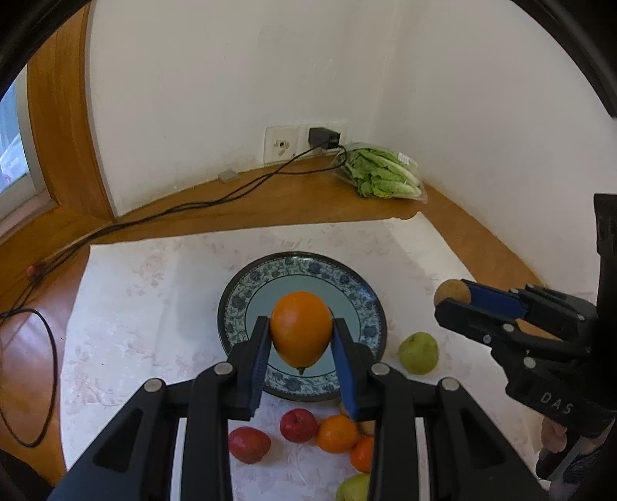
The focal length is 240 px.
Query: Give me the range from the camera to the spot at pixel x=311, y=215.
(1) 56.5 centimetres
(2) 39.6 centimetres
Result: 2
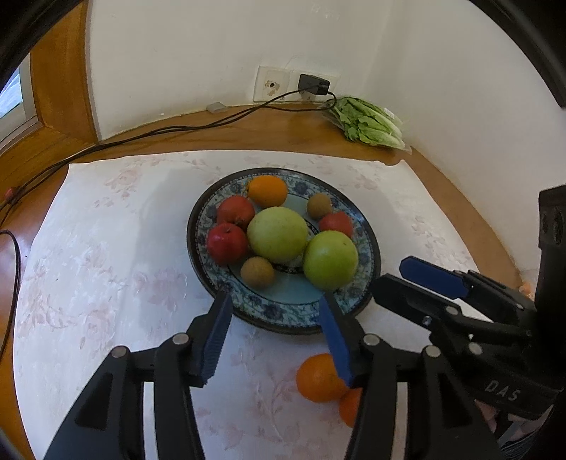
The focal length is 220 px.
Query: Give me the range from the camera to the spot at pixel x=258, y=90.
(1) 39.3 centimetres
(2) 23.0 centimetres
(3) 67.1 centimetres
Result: 1
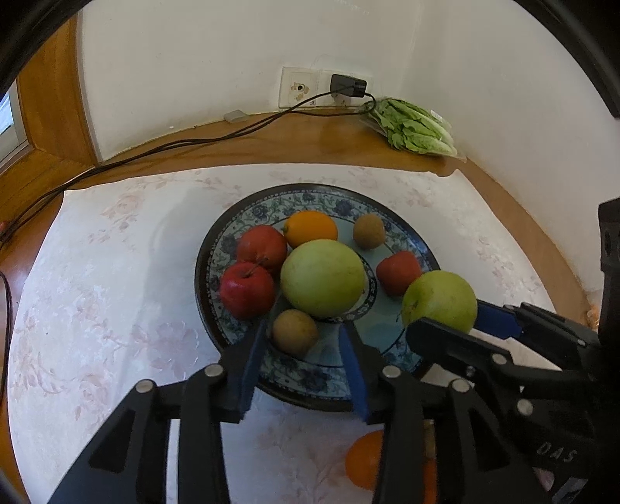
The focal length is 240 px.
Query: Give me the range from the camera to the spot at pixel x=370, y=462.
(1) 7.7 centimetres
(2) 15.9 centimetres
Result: 1
